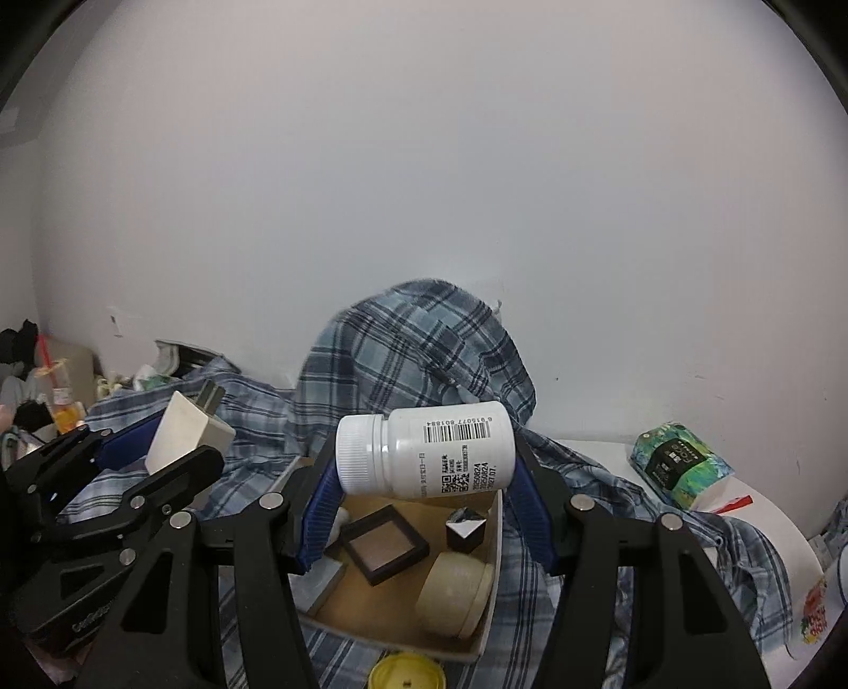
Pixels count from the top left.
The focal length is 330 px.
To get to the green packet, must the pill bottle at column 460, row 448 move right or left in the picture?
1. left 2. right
2
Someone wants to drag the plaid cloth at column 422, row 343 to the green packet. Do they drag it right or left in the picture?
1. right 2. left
1
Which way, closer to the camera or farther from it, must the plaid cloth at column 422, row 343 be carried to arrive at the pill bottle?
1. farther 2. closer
2
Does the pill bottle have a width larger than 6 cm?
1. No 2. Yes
1
